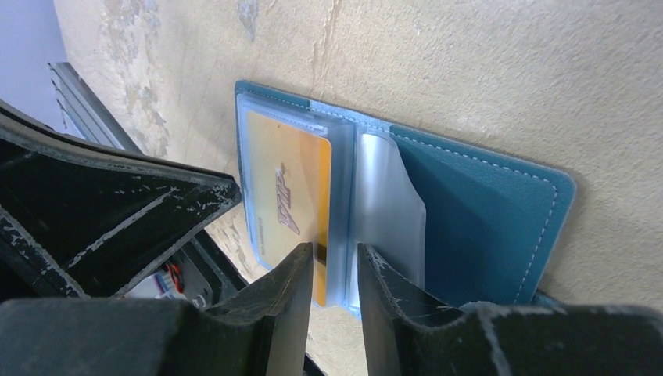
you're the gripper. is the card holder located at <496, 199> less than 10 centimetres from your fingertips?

Yes.

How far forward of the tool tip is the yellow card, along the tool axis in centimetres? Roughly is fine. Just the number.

3

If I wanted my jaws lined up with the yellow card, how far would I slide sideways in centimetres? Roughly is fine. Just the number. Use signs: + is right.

-2

